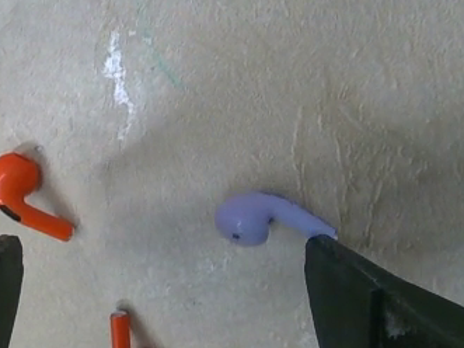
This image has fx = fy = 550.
If the picture were rotated 270 degrees clockwise, would the lilac earbud @ [244, 218] appear above or below the red-orange earbud @ [13, 174]? above
Does the left half of the photo contain less or more of the red-orange earbud @ [13, 174] than the right half? more
